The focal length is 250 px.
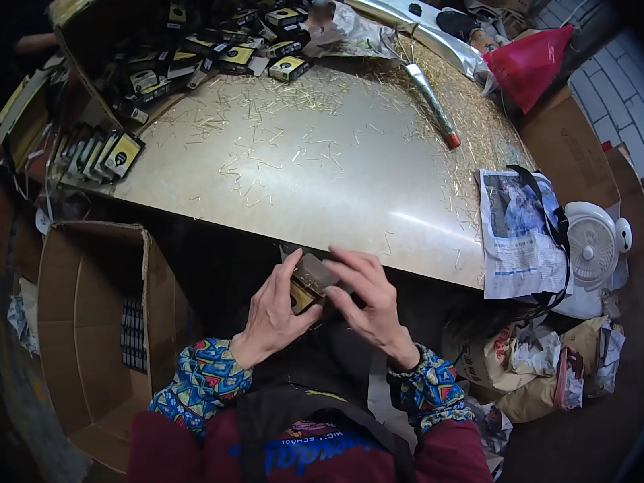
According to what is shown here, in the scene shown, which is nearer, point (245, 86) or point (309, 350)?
point (245, 86)

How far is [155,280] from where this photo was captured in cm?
38.5

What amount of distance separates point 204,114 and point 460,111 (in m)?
0.58

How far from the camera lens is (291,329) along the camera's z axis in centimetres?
31.0

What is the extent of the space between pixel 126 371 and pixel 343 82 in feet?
3.67

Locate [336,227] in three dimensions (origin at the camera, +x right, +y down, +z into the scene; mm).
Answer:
(22, -21, 373)

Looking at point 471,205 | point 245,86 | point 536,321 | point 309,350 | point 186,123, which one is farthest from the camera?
point 536,321

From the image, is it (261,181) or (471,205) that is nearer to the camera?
(261,181)

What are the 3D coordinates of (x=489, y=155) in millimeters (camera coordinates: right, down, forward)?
(410, -213, 480)

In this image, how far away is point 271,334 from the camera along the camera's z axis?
0.986ft

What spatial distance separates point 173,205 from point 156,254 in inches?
5.08

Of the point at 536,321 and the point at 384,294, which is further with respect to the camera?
the point at 536,321

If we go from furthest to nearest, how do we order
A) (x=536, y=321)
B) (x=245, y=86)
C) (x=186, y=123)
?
(x=536, y=321) > (x=245, y=86) > (x=186, y=123)

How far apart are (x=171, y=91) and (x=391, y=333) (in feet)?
1.80

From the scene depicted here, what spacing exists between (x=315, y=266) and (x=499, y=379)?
2.850ft

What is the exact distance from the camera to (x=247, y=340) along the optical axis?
1.008ft

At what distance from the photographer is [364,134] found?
41.7 cm

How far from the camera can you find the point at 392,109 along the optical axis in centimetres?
44.2

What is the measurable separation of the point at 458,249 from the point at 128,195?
593mm

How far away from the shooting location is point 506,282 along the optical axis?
388 mm

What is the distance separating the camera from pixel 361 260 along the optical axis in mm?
300

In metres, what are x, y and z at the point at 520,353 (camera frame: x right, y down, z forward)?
(0.779, 0.427, 0.655)

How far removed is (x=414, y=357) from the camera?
301 millimetres
